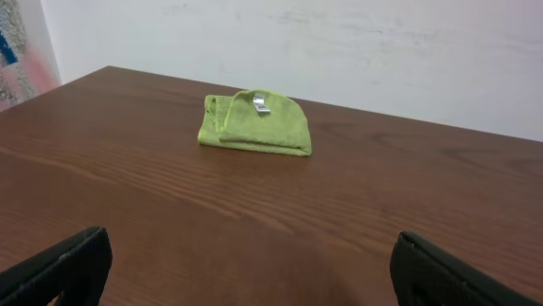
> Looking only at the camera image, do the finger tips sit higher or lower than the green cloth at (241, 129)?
Lower.
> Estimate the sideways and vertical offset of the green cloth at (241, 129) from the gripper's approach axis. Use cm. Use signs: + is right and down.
(-1.2, 12.0)
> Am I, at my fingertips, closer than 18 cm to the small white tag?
No.
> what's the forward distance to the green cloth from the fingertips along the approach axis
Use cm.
34.3
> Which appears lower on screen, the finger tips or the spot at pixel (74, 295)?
The spot at pixel (74, 295).
